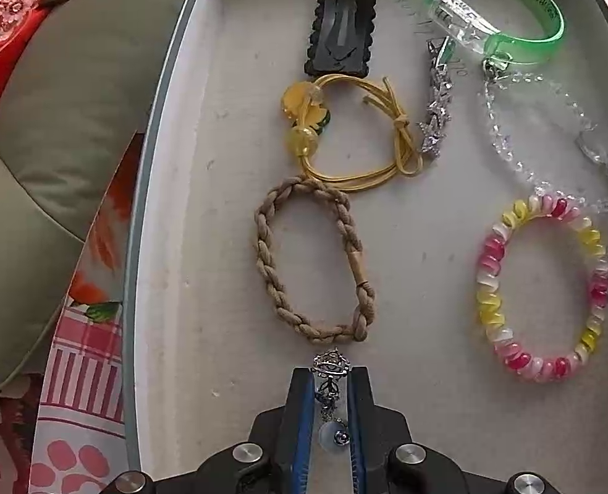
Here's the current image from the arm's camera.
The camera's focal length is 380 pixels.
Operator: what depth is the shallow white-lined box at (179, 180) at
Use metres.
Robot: Somewhere near 0.151 m.
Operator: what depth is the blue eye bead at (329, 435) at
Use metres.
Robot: Somewhere near 0.121 m.
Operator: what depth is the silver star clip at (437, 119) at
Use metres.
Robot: Somewhere near 0.143 m.
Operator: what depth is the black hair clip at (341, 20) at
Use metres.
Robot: Somewhere near 0.161 m.
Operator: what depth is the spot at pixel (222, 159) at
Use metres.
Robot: Somewhere near 0.158 m.
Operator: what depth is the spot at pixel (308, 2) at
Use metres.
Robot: Somewhere near 0.171 m.
